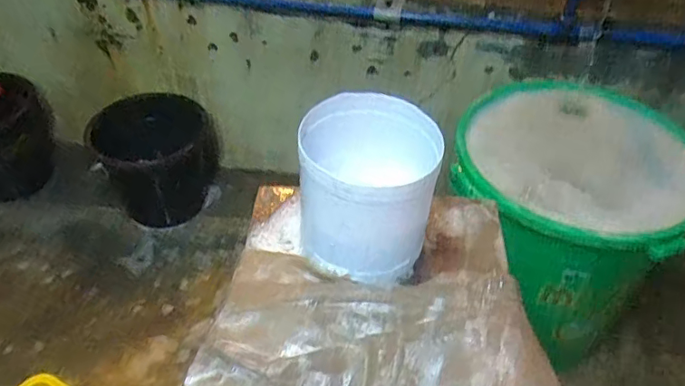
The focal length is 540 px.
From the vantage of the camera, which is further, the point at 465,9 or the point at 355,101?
the point at 465,9

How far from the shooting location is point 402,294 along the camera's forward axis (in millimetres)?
594

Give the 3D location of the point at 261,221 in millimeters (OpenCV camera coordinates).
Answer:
(-105, 37, 704)

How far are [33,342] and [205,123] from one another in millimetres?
719

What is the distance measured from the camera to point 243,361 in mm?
529

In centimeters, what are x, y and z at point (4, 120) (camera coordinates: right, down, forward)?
(-95.6, -20.3, 153.0)

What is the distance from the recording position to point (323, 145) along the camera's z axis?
2.051 feet

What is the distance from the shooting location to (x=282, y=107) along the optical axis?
5.024 feet

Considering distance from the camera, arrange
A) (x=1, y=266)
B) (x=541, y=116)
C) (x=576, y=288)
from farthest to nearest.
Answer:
(x=1, y=266) → (x=541, y=116) → (x=576, y=288)

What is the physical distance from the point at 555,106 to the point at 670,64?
322mm

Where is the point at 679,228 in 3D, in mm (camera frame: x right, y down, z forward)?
(538, 57, 867)

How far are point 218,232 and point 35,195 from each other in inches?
22.14

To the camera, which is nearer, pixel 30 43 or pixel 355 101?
pixel 355 101

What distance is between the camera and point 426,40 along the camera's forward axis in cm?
129.5

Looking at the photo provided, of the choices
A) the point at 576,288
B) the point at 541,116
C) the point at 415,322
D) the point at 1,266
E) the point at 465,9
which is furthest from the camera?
the point at 1,266

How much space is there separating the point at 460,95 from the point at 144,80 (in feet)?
2.89

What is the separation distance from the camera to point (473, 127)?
103.3 cm

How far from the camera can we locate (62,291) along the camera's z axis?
1318 mm

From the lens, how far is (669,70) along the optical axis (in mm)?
1217

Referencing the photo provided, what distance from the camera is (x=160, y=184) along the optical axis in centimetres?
166.2

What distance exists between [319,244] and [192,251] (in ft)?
3.14

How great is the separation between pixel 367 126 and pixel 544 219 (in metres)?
0.41
